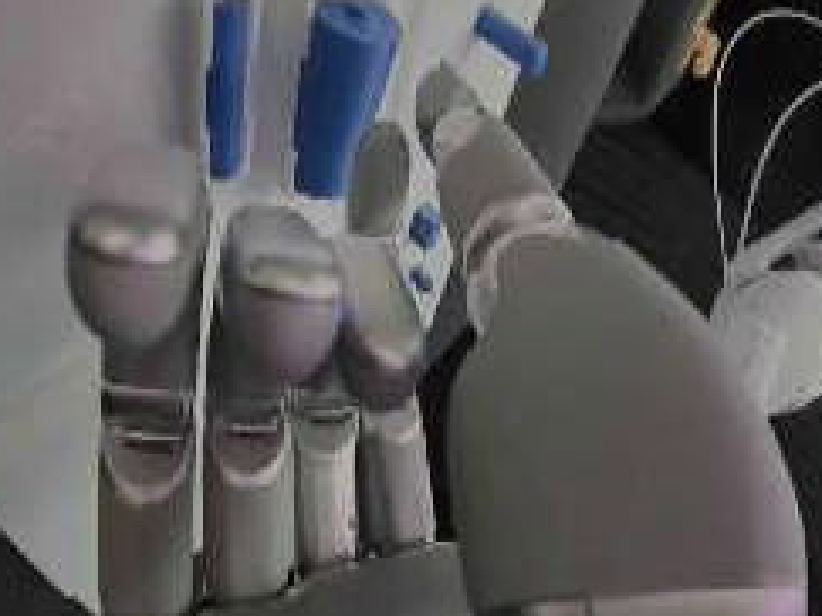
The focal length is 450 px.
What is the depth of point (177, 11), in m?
0.114
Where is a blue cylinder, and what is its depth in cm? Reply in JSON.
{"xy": [353, 49], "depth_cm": 13.7}
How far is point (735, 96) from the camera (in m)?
2.275
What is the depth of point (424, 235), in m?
0.304
